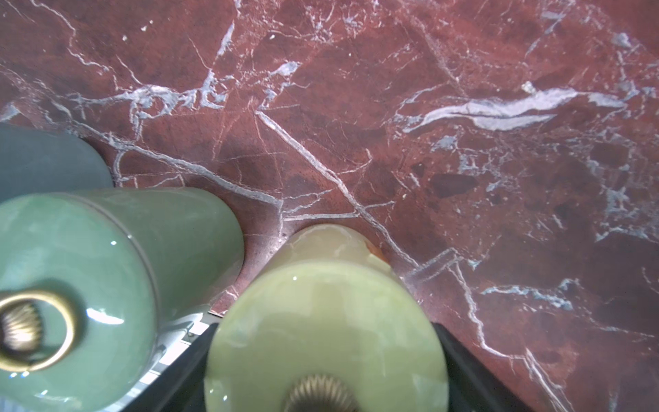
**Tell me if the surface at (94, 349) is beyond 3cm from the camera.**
yes

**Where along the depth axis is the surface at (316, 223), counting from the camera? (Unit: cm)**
16.0cm

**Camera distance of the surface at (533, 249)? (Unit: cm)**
15.0cm

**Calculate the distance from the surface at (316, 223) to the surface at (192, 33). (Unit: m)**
0.145m

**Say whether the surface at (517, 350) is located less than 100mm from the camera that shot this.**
no

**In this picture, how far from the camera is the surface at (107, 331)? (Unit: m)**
0.076m

